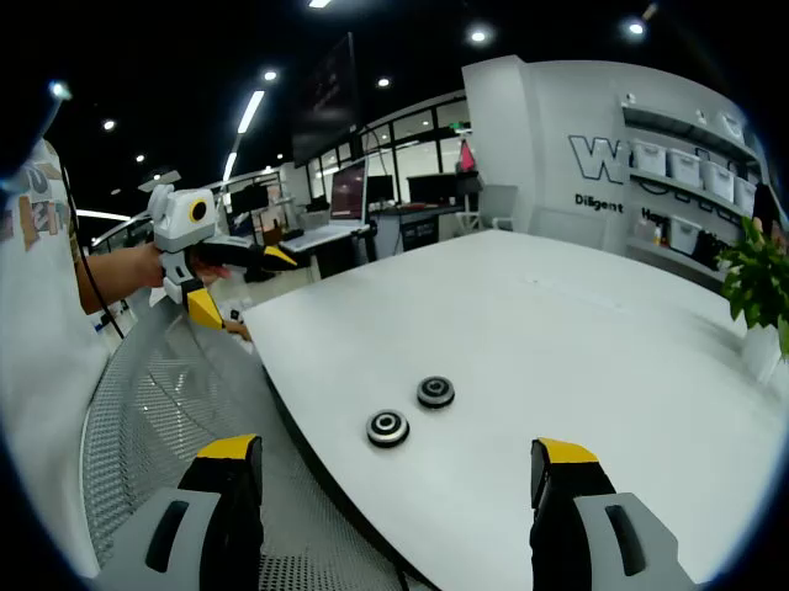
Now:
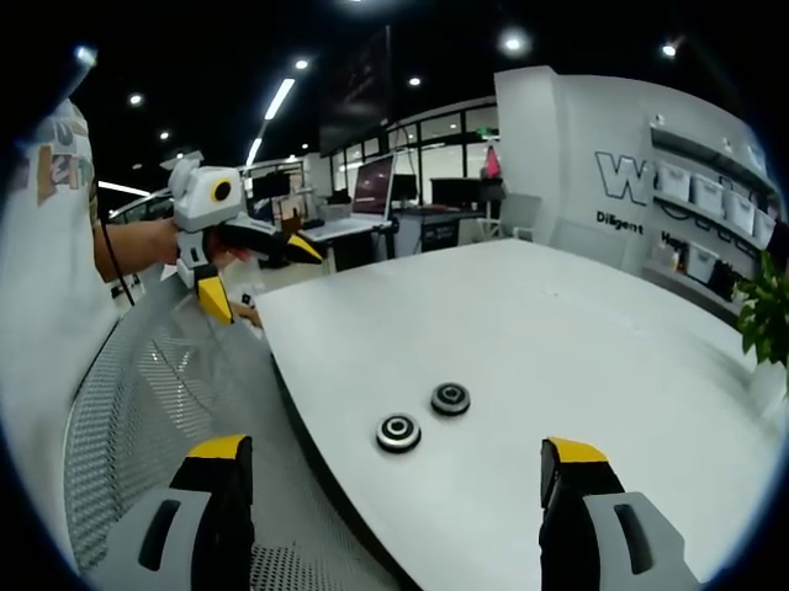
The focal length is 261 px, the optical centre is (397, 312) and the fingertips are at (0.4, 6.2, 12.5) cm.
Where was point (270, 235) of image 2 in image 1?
[247, 249]
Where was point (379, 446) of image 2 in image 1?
[369, 442]
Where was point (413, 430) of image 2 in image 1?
[401, 424]
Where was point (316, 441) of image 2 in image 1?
[312, 445]
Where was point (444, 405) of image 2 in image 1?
[429, 398]
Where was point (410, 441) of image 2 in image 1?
[399, 435]
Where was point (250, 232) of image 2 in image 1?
[228, 247]
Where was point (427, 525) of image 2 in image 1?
[421, 517]
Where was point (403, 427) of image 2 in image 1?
[391, 422]
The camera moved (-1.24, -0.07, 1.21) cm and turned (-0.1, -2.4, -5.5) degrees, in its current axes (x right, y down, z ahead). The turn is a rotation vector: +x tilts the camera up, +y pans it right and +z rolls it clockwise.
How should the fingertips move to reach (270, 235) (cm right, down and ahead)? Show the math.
Same point in image 1: (247, 249)
Lens distortion: too large to triangulate
Depth by eye: about 24.0 cm
Right of the camera: about -13.2 cm
Down from the camera: about -8.0 cm
Offset = (right, down, depth) - fingertips = (-13.2, -8.0, 24.0) - (0.4, 6.2, 12.5) = (-13.6, -14.2, 11.5) cm
Between the fingers? no
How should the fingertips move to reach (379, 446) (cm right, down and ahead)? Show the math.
Same point in image 1: (369, 442)
Lens distortion: too large to triangulate
Depth by eye: about 23.5 cm
Right of the camera: about -1.9 cm
Down from the camera: about 13.3 cm
Offset = (right, down, depth) - fingertips = (-1.9, 13.3, 23.5) - (0.4, 6.2, 12.5) = (-2.3, 7.1, 11.0) cm
Between the fingers? no
